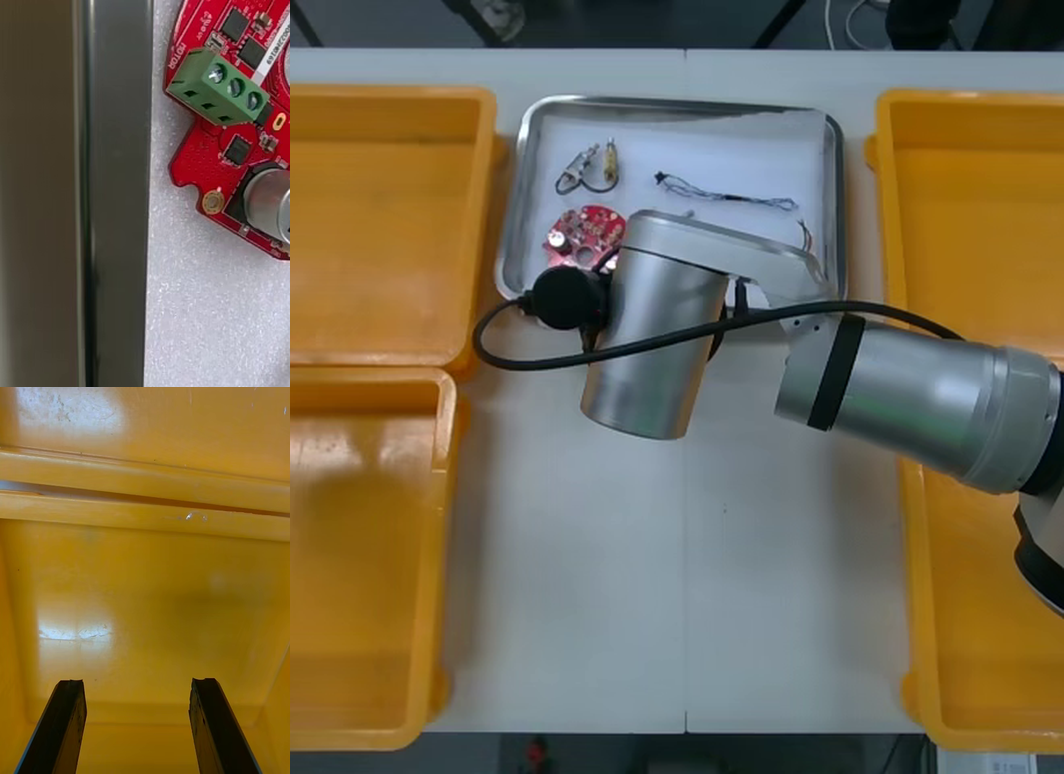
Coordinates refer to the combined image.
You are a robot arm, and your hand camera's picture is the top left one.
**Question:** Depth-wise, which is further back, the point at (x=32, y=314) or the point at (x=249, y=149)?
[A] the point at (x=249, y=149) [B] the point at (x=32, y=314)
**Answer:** A

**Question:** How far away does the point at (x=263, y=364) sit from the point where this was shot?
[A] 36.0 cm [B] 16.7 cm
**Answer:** B

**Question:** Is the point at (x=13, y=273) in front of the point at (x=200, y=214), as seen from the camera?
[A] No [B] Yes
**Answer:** B

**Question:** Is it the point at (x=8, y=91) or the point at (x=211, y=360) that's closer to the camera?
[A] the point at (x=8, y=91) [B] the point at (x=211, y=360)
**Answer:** A

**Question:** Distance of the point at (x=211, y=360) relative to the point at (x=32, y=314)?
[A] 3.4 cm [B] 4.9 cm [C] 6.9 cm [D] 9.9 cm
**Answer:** C

